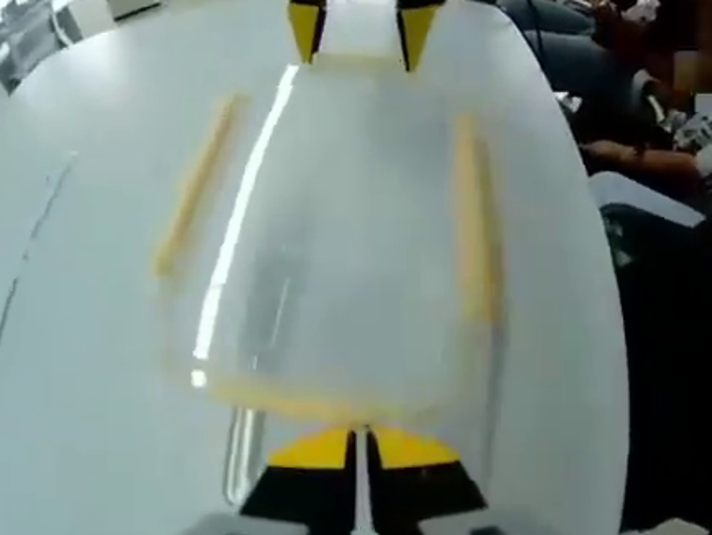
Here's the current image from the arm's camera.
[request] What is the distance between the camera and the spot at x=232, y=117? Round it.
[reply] About 31 cm from the camera.
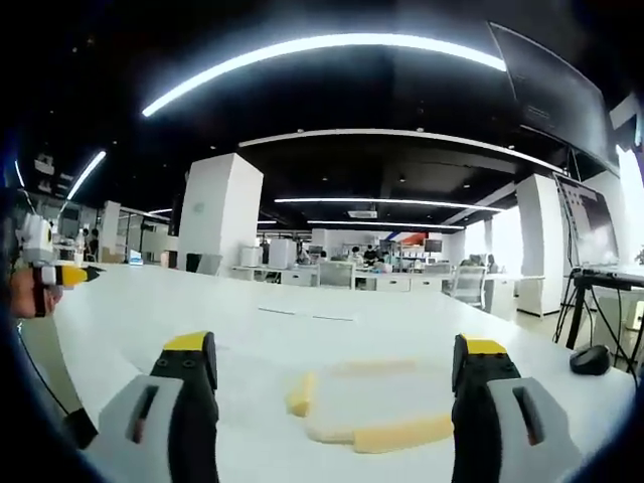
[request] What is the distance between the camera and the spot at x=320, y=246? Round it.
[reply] About 569 cm from the camera.
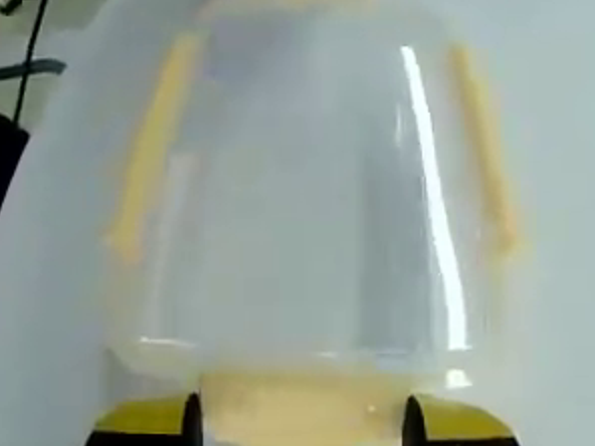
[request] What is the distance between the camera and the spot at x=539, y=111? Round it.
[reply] About 28 cm from the camera.
